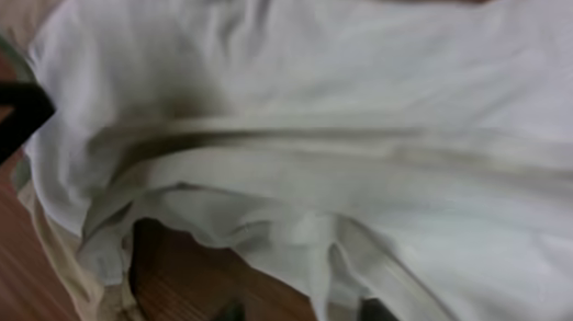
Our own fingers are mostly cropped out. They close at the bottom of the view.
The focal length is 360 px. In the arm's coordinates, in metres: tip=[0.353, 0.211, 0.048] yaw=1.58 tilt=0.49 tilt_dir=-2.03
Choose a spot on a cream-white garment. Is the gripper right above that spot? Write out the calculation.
Cream-white garment: pixel (406, 146)
Going straight down, the gripper lands at: (373, 239)
Gap right in the picture ≈ 0.011 m
Gap up in the picture ≈ 0.040 m
Picture right, in the arm's axes = (cos(yaw), sin(yaw)) = (cos(1.58), sin(1.58)) = (-0.009, 1.000)
Picture up, in the arm's axes = (-sin(yaw), cos(yaw)) = (-1.000, -0.009)
Move = gap right × picture right + gap up × picture up = 0.011 × (-0.009, 1.000) + 0.040 × (-1.000, -0.009) = (-0.040, 0.011) m
New position = tip + move = (0.353, 0.211) + (-0.040, 0.011) = (0.313, 0.222) m
Distance to move = √((-0.040)² + 0.011²) = 0.041 m
Lined up (within 0.02 m)? 0.041 ≥ 0.02, so no
